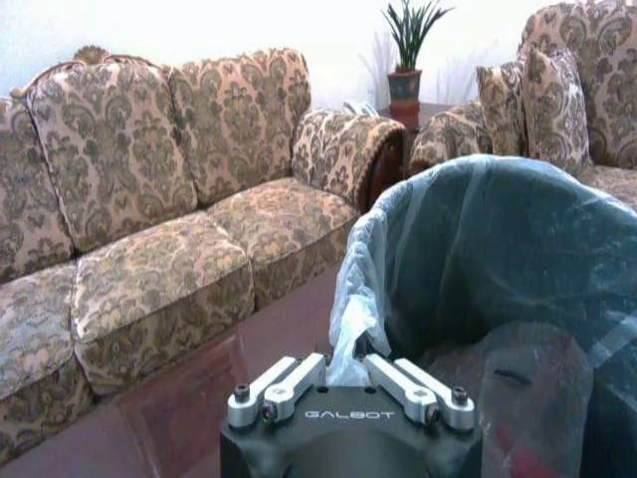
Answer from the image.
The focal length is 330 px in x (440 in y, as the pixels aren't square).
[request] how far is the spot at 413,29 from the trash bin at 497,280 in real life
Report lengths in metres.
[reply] 2.48 metres
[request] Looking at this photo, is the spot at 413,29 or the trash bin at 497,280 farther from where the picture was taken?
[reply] the spot at 413,29
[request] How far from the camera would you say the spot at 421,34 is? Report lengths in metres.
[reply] 2.40 metres
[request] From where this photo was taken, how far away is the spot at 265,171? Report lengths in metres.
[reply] 1.81 metres
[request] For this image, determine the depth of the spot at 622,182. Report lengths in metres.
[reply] 1.28 metres
